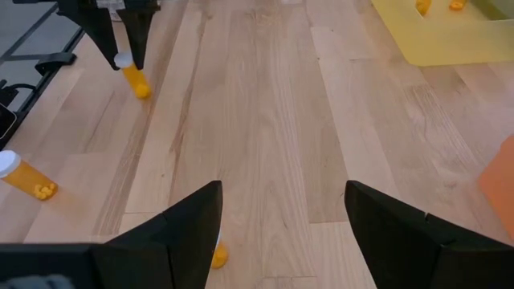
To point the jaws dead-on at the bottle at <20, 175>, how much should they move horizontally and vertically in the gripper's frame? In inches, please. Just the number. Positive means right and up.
[-9, -2]
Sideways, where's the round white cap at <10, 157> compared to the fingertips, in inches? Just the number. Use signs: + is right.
-9
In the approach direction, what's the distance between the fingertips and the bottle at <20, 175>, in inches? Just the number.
5
